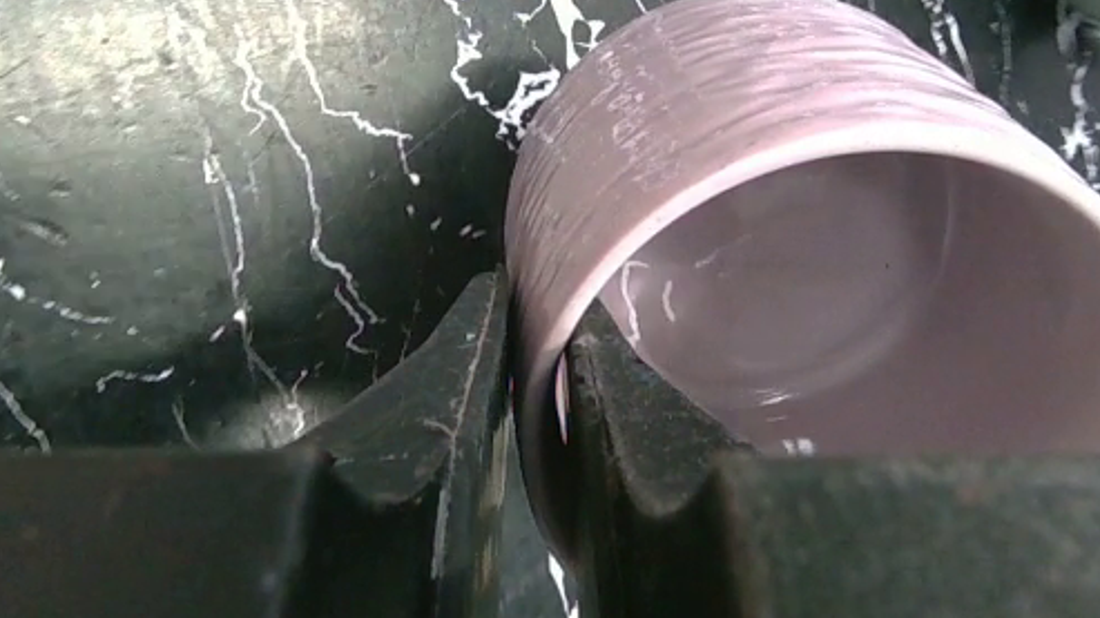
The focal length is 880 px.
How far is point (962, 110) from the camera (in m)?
0.11
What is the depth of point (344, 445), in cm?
8.1
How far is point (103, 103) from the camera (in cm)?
16.2
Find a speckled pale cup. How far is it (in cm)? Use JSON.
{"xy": [815, 228], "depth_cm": 18.5}
